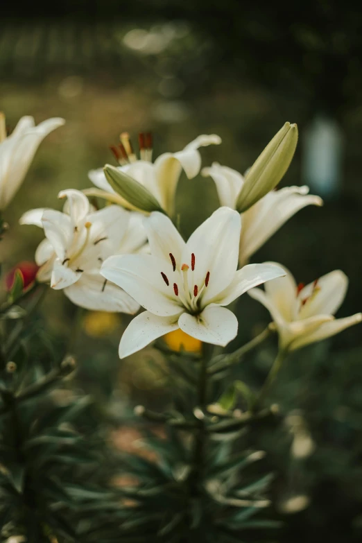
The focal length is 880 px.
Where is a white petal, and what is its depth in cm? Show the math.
Pixel: (214, 252)
Opposite edges: (203, 306), (224, 207)
Size in pixels = √((224 − 203)² + (306 − 207)²) = 101 px
Physical size ≈ 8.1 cm
Depth = focal length × physical size ÷ size in pixels = 880 × 8.1 ÷ 101 = 70.6 cm
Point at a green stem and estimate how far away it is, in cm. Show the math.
Pixel: (270, 378)
Opposite edges: (254, 411), (284, 349)
Size in pixels = √((284 − 254)² + (411 − 349)²) = 69 px
Physical size ≈ 6.2 cm
Depth = focal length × physical size ÷ size in pixels = 880 × 6.2 ÷ 69 = 79.1 cm
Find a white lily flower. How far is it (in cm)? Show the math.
Pixel: (186, 281)
Opposite edges: (120, 343), (277, 265)
Size in pixels = √((277 − 120)² + (343 − 265)²) = 175 px
Physical size ≈ 14.0 cm
Depth = focal length × physical size ÷ size in pixels = 880 × 14.0 ÷ 175 = 70.4 cm
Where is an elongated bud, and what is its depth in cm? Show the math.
Pixel: (268, 167)
Opposite edges: (239, 212), (296, 125)
Size in pixels = √((296 − 239)² + (212 − 125)²) = 104 px
Physical size ≈ 8.5 cm
Depth = focal length × physical size ÷ size in pixels = 880 × 8.5 ÷ 104 = 71.9 cm
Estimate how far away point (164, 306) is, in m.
0.706
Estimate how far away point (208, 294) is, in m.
0.719
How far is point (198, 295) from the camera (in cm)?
72.7
